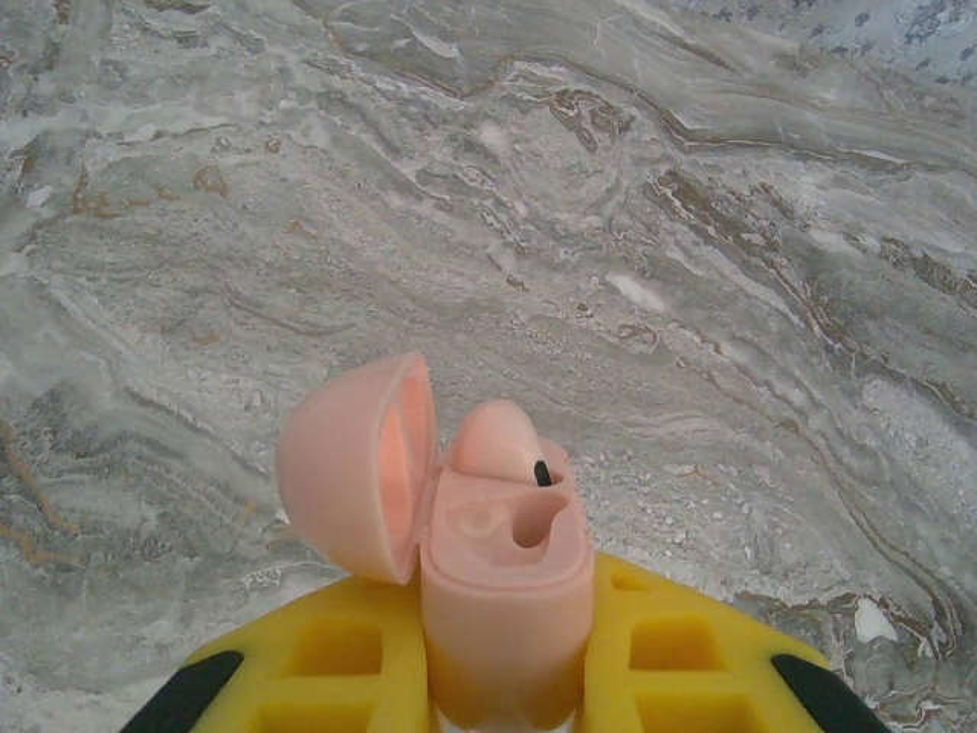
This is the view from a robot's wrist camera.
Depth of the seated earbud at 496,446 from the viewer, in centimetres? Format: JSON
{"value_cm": 8.5}
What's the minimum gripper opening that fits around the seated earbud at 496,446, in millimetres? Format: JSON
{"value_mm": 12}
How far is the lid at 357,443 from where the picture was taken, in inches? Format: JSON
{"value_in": 2.5}
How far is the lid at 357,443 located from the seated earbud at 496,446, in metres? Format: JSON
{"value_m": 0.026}
